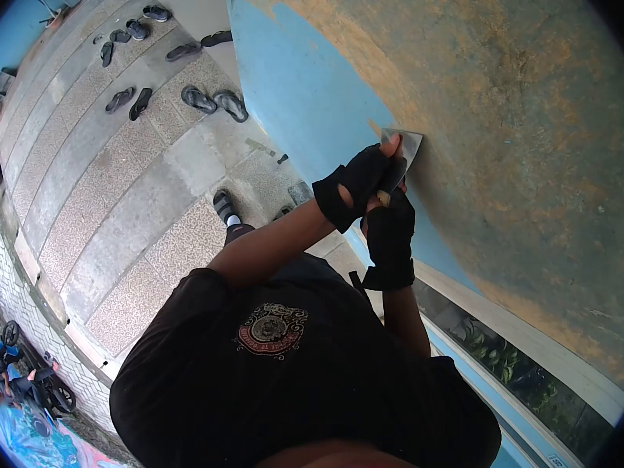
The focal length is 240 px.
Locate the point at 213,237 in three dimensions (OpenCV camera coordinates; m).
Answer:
(-0.617, 0.024, 1.428)

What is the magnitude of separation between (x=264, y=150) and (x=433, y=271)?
1.163 meters

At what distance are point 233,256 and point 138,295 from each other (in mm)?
1555

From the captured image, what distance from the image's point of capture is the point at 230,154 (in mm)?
1341

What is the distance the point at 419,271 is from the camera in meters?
0.653

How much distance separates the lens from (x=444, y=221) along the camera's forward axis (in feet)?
1.217

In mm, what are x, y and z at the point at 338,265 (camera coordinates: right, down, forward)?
(190, 225, 1731)

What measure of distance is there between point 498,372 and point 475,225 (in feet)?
10.883

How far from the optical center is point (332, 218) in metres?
0.359

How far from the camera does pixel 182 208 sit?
52.33 inches

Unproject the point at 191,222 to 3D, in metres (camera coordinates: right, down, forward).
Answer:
(-0.757, -0.073, 1.375)

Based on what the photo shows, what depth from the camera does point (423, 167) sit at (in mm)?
324

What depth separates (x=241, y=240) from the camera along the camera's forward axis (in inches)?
14.99

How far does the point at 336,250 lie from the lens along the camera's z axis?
5.307 ft

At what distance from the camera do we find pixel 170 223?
1.336m
